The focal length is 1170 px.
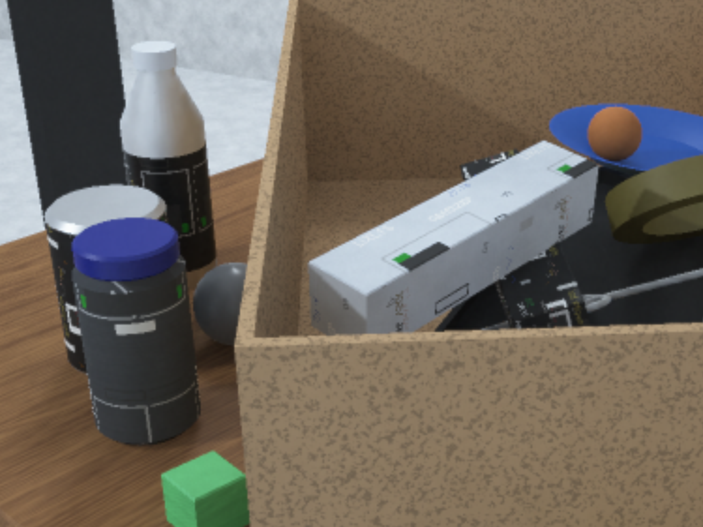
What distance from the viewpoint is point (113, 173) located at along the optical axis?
250.2 centimetres

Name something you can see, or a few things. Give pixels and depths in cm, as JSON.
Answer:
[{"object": "bottle", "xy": [171, 152], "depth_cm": 85.4}, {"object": "cube", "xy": [207, 499], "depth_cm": 62.0}, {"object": "box", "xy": [452, 244], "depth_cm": 58.4}]

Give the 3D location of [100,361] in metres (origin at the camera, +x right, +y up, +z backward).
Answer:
(-0.143, -0.056, -0.692)

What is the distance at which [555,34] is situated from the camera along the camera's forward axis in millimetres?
1027

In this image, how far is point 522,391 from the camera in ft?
1.609

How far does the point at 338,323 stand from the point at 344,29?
50.5 centimetres

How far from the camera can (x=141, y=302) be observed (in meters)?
0.672

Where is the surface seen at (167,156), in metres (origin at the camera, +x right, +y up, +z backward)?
(-0.129, 0.075, -0.855)

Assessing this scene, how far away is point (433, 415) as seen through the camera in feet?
1.624

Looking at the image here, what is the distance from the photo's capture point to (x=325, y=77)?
41.09 inches

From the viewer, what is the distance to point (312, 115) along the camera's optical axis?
105.9 centimetres

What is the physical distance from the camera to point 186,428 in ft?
2.367
